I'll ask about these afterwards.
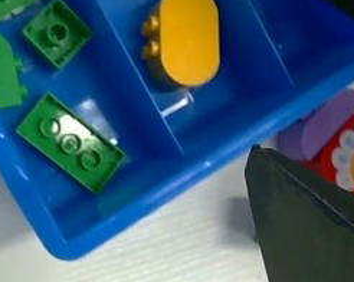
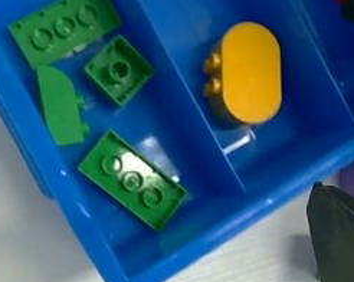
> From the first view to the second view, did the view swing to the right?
No
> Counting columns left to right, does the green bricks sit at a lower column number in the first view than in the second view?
Yes
